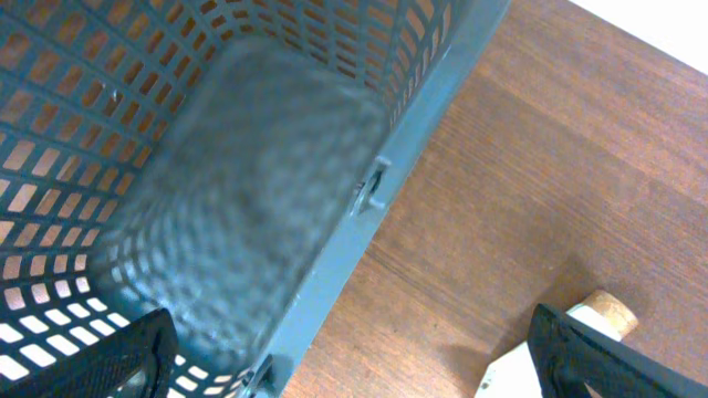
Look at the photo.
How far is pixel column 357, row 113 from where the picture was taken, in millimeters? around 417 millimeters
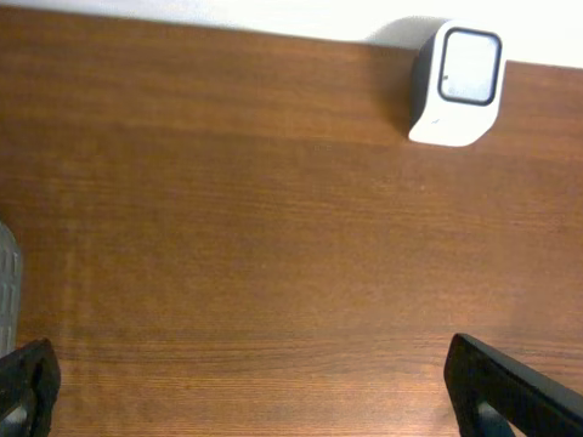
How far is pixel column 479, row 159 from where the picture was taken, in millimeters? around 545 millimeters
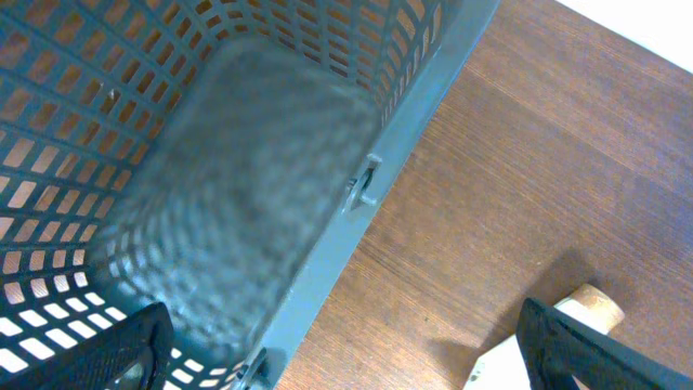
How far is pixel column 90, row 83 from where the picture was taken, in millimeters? around 317 millimeters
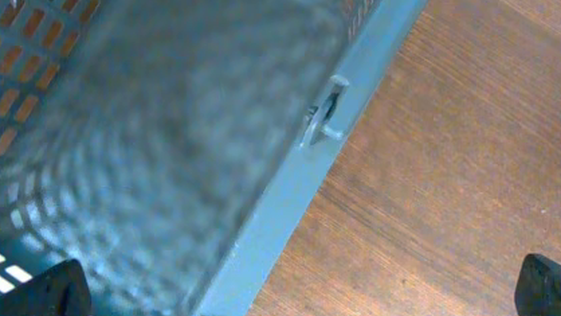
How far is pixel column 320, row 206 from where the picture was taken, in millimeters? around 436 millimeters
